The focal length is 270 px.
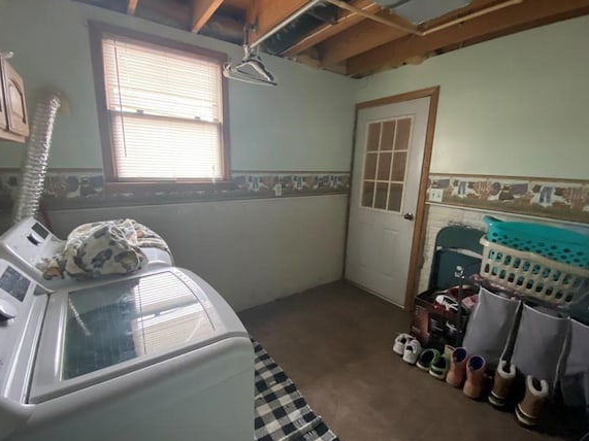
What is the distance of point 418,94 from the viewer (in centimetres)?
253

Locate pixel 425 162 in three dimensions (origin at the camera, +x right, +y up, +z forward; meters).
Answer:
(1.18, 0.53, 2.53)

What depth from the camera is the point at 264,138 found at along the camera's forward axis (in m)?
2.48

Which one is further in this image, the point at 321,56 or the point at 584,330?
the point at 321,56

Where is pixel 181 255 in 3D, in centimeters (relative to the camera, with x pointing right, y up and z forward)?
(-94, -28, 222)

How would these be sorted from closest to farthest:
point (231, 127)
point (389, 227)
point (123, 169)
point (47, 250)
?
point (47, 250), point (123, 169), point (231, 127), point (389, 227)

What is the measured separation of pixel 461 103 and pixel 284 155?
1535mm

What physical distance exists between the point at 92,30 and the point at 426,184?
9.04ft

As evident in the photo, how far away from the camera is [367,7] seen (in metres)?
1.63

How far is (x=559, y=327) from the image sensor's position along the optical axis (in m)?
1.56

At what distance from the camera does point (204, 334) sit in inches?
31.0

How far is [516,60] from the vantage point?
202 cm

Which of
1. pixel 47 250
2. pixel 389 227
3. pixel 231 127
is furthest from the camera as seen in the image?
pixel 389 227

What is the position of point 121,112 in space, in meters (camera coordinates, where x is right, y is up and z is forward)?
(-1.19, 0.74, 1.84)

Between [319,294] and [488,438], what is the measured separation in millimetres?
1782

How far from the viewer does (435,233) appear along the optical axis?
8.34 ft

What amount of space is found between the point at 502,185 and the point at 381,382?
1.69m

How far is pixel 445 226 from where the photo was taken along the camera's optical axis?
2.47 meters

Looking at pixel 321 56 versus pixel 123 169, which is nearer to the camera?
pixel 123 169

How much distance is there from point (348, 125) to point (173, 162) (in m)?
1.92

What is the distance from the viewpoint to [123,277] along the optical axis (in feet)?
3.77

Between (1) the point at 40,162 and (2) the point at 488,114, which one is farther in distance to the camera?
(2) the point at 488,114

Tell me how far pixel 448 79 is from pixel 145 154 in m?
2.50
